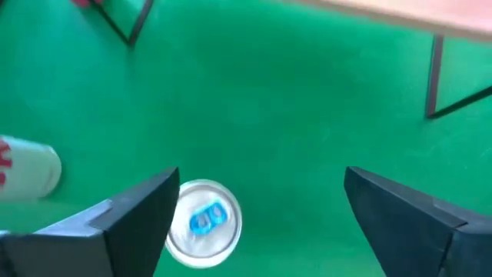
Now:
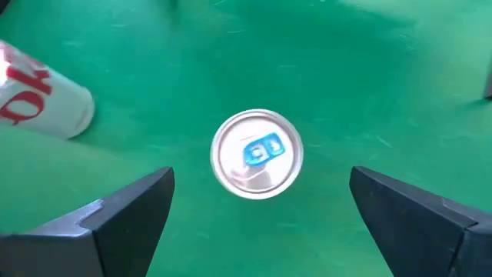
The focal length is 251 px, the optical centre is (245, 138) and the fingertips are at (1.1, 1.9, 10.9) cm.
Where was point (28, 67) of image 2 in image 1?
out of view
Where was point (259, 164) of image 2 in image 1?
[204, 233]
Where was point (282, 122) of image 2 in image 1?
[223, 191]
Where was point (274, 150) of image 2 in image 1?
[216, 219]
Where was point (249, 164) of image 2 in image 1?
[195, 233]
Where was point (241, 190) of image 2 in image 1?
[191, 257]
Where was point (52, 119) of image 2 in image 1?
[18, 187]
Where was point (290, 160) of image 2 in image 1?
[232, 225]
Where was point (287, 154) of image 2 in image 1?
[228, 220]
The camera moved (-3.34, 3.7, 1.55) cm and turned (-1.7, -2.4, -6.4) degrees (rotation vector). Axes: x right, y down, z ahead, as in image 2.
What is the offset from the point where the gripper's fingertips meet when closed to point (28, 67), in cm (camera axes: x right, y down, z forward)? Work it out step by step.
In image 1: out of view, so can't triangulate
Estimated depth ≈ 21.4 cm
Right of the camera ≈ -18.8 cm
Down from the camera ≈ -6.2 cm
Offset = (right, down, depth) - fingertips = (-18.8, -6.2, 21.4) - (1.1, 1.9, 10.9) = (-19.9, -8.1, 10.5) cm
Between the fingers? no
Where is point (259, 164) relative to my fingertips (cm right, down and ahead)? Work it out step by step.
In image 1: (204, 233)
Lens distortion: small
Without the rotation = (204, 233) rotated by (1.7, 2.4, 6.4) degrees = (205, 220)
Parallax in y = 220 - 164 = 56 px
Pixels from centre = 220 - 138 = 82 px
Depth = (focal length · move down - pixels from centre · move ahead) / parallax = (251 · 3.7 - 82 · 1.55) / 56 = (928.7 - 127.1) / 56 = 801.6 / 56 = 14.3 cm
Right of the camera = (x - centre x) · depth / focal length = (259 - 245) · 14.3 / 251 = 0.8 cm
Down from the camera = (y - centre y) · depth / focal length = (164 - 138) · 14.3 / 251 = 1.5 cm
Offset = (right, down, depth) - fingertips = (0.8, 1.5, 14.3) - (1.1, 1.9, 10.9) = (-0.3, -0.4, 3.4) cm
Between the fingers? no
